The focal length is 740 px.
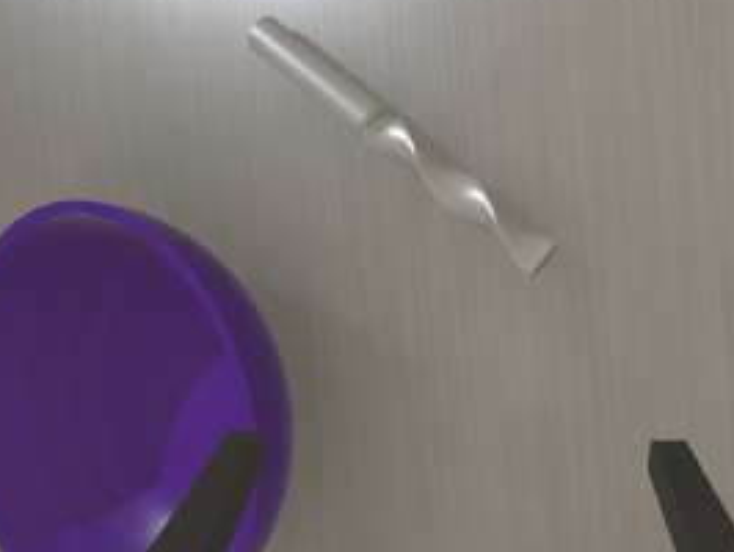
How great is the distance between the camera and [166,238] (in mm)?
155

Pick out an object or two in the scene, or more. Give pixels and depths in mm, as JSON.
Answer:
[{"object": "bowl", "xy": [111, 398], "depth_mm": 214}]

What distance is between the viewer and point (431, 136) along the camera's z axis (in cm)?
15.6

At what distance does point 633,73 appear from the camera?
13.1 centimetres

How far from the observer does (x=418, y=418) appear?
0.164 metres
